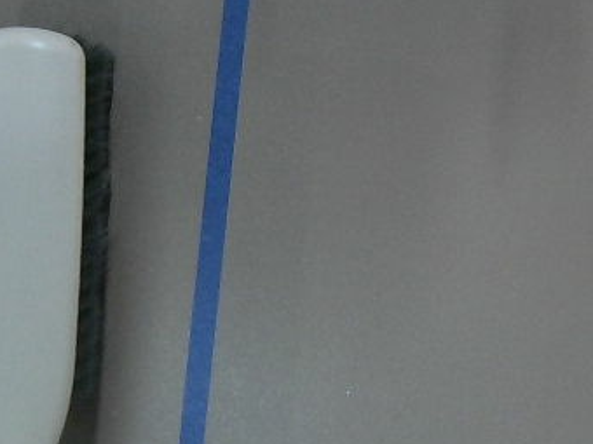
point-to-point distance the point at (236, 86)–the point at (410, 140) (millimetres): 74
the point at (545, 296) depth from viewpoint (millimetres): 333
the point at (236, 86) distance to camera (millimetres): 322
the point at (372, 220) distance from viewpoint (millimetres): 329
